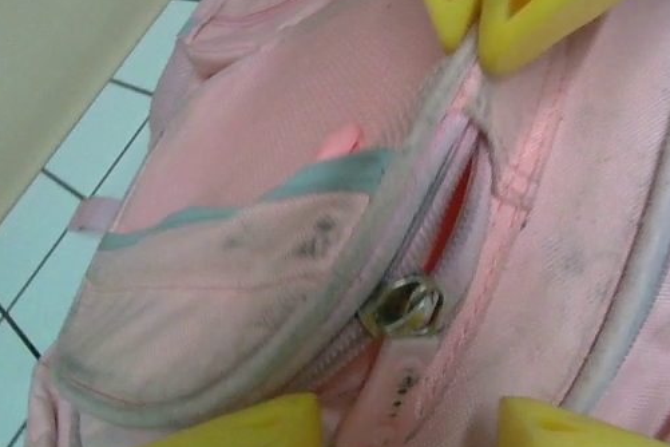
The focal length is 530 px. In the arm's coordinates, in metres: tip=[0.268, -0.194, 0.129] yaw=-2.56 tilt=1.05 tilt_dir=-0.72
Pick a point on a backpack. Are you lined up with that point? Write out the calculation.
Backpack: at (377, 226)
Going straight down, the gripper lands at: (430, 432)
Error right in the picture ≈ 0.005 m, after correcting for the viewing angle (in raw pixels, the point is left of the landing spot)
Error up in the picture ≈ 0.027 m
Picture right, in the arm's axes = (cos(yaw), sin(yaw)) = (cos(-2.56), sin(-2.56)) = (-0.836, -0.549)
Picture up, in the arm's axes = (-sin(yaw), cos(yaw)) = (0.549, -0.836)
Move = error right × picture right + error up × picture up = 0.005 × (-0.836, -0.549) + 0.027 × (0.549, -0.836) = (0.011, -0.025) m
New position = tip + move = (0.268, -0.194) + (0.011, -0.025) = (0.279, -0.219) m
Distance to move = √(0.011² + (-0.025)²) = 0.027 m
Lined up (within 0.02 m)? 0.027 ≥ 0.02, so no
